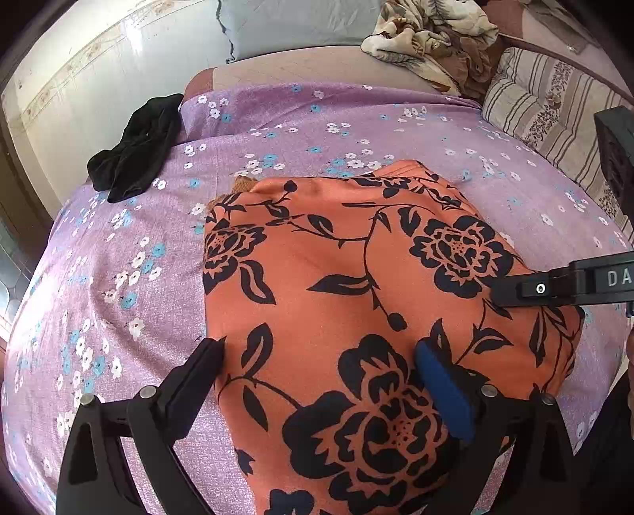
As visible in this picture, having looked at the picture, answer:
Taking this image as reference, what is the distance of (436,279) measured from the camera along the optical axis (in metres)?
0.13

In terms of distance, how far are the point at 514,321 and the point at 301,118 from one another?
1.724 ft

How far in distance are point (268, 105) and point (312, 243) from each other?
19.52 inches

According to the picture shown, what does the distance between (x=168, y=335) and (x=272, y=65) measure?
61.0 cm

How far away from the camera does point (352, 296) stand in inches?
4.43

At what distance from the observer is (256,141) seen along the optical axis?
1.352ft

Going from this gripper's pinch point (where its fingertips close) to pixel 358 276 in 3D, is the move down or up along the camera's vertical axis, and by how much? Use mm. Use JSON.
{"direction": "up", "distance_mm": 33}

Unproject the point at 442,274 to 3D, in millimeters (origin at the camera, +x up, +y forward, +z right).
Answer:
(-1, 132, 75)

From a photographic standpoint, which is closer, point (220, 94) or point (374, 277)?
point (374, 277)

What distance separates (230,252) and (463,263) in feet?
0.49

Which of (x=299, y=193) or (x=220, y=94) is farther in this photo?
(x=220, y=94)

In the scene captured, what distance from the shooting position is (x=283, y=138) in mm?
409

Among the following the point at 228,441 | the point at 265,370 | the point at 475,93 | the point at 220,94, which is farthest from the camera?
the point at 475,93

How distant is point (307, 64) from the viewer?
1.413 ft

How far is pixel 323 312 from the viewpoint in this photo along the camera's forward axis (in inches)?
4.13

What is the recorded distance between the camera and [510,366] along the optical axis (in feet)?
0.28

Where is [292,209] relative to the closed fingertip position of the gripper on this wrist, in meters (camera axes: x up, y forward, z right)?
(0.085, 0.060, -0.019)

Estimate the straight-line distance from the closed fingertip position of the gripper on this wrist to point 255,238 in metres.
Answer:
0.07

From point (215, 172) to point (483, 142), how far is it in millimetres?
537

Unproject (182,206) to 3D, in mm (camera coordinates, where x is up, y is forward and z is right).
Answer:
(95, 308, -196)

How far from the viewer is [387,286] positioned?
0.403ft

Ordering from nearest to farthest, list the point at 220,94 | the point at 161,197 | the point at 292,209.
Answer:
1. the point at 292,209
2. the point at 161,197
3. the point at 220,94

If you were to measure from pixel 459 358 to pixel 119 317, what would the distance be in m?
0.29

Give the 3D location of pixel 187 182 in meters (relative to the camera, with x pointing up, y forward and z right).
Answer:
(0.155, 0.356, -0.221)

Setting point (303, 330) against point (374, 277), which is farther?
point (374, 277)

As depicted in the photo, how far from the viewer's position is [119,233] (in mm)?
294

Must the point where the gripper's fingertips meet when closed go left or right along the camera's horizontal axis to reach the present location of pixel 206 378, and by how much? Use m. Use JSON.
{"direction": "left", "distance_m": 0.046}
